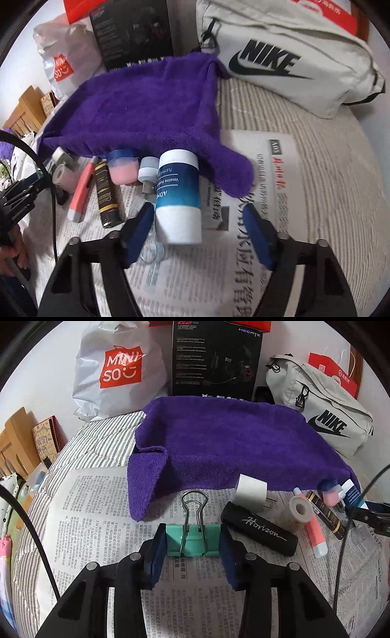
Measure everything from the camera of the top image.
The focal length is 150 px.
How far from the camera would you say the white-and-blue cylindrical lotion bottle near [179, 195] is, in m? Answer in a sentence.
The white-and-blue cylindrical lotion bottle near [179, 195] sits about 0.104 m away.
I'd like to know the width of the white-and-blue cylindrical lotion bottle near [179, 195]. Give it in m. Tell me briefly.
0.034 m wide.
